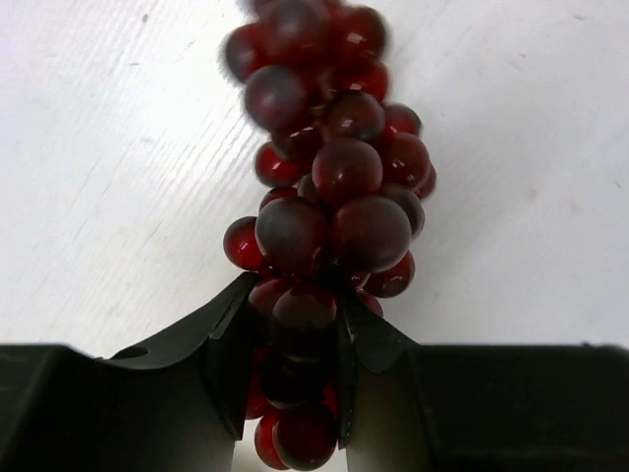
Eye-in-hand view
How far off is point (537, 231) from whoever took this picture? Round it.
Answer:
Point (537, 231) sits 7 in from the camera.
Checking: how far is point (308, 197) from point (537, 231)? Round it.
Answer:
Measured point to point, point (308, 197) and point (537, 231) are 5 in apart.
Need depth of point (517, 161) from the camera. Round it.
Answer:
The distance between the lens and point (517, 161) is 7 in.
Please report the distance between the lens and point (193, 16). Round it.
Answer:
In camera coordinates, point (193, 16) has a depth of 6 in.
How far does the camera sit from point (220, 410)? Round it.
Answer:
Point (220, 410) lies at roughly 4 in from the camera.
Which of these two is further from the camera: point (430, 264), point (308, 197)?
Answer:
As for point (430, 264) and point (308, 197), the farther away is point (430, 264).
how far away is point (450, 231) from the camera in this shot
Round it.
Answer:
Point (450, 231) sits 7 in from the camera.
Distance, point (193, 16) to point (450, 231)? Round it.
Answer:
As the crow flies, point (193, 16) to point (450, 231) is 6 in.
